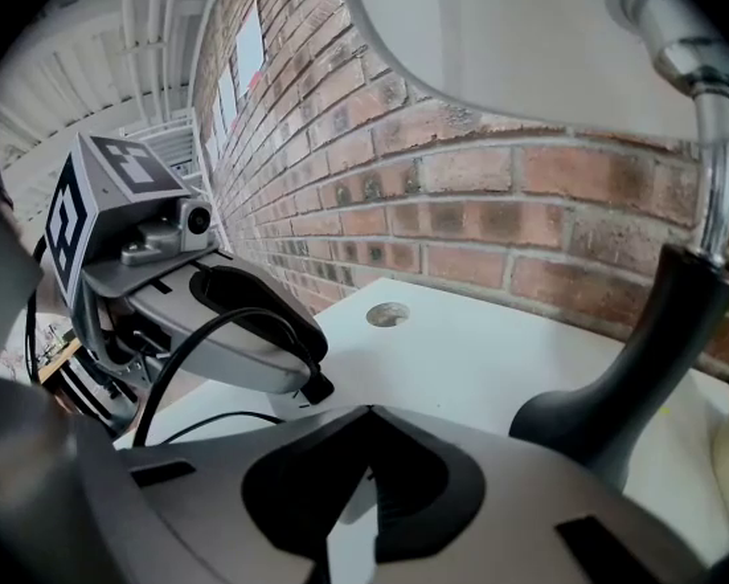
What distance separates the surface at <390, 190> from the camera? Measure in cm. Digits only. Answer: 28.1
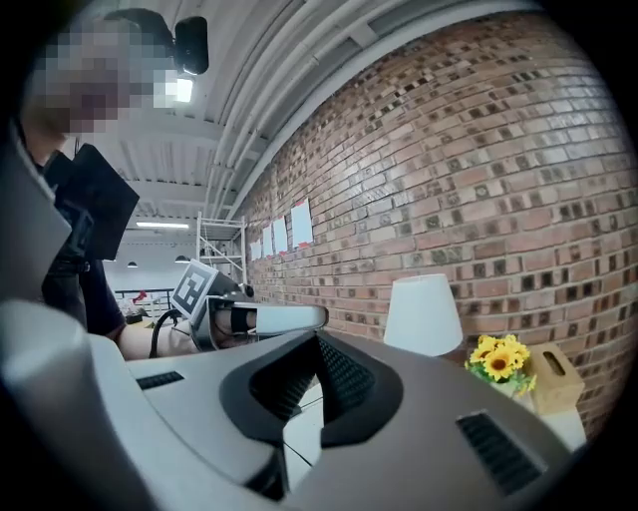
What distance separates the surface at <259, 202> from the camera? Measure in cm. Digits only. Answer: 157.7
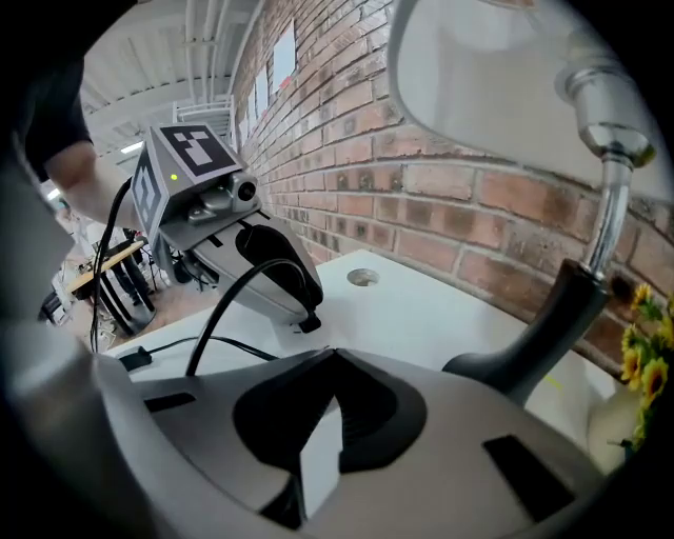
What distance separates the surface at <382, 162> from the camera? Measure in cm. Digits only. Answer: 26.0
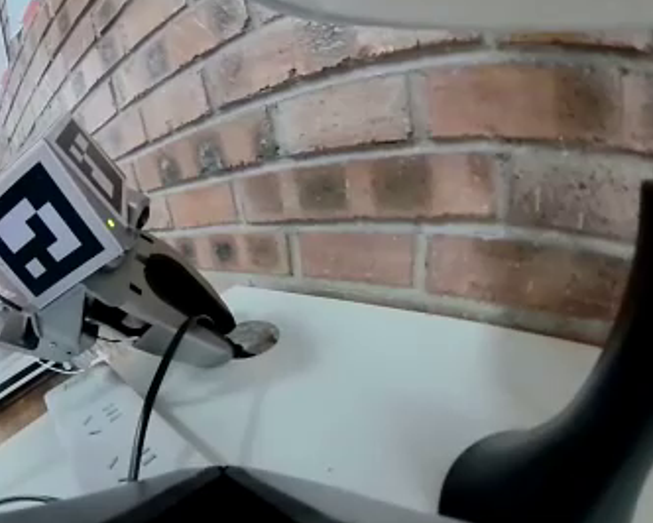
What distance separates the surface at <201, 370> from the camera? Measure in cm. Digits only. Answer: 20.3
